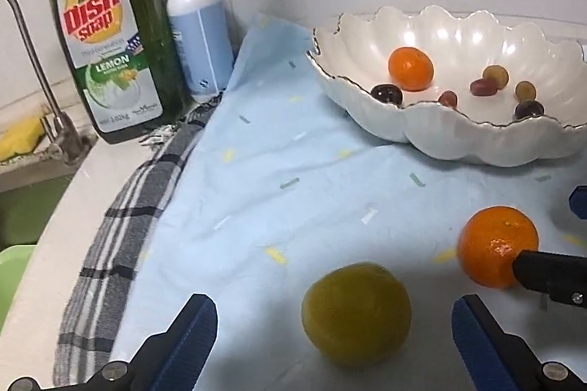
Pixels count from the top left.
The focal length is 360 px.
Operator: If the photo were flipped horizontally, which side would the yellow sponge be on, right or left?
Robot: right
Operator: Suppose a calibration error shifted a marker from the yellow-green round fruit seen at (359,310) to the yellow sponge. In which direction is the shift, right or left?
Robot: left
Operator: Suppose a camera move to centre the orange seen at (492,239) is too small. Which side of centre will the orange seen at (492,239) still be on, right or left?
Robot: right
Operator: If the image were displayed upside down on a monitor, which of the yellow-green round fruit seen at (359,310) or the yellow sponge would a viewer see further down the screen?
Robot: the yellow sponge
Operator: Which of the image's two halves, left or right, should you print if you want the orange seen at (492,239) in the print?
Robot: right
